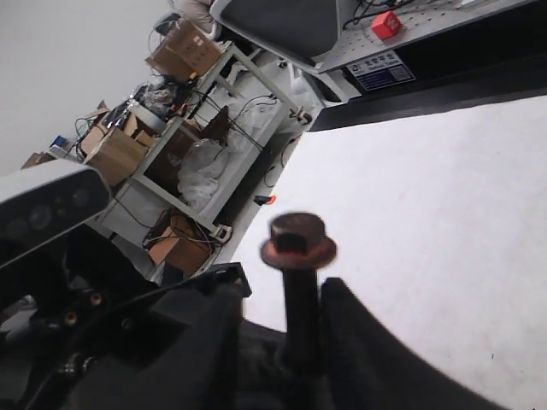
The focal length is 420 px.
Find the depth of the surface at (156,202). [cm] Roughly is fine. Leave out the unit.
210

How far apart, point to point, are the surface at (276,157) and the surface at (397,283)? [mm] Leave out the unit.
1808

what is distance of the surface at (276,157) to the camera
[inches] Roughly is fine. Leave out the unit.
87

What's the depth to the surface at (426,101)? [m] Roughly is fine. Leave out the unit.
0.60

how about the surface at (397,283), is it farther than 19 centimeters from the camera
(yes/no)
Yes

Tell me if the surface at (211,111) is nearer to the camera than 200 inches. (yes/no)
Yes

